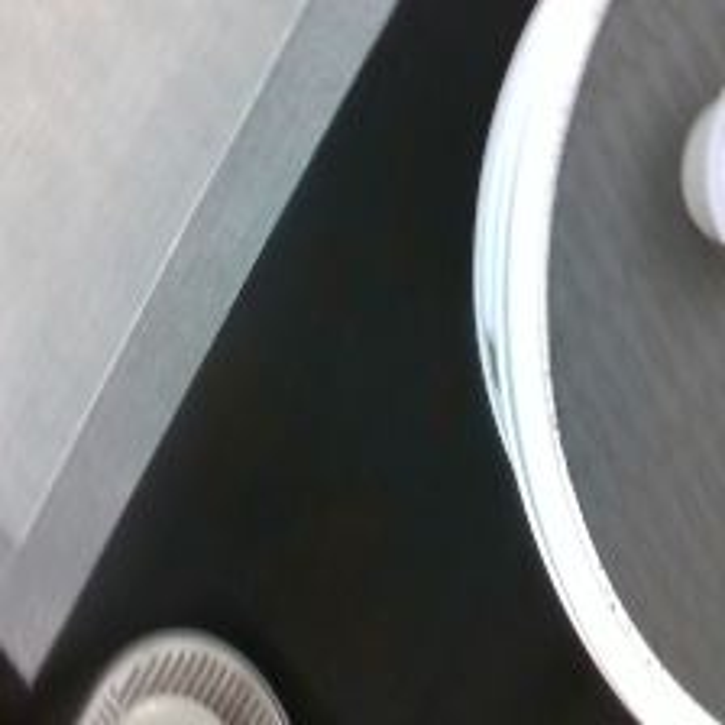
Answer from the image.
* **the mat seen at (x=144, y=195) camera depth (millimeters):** 488
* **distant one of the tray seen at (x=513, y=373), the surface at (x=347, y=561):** surface at (x=347, y=561)
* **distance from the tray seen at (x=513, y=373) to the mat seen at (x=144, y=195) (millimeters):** 277
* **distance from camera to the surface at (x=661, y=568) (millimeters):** 315
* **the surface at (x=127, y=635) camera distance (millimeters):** 502
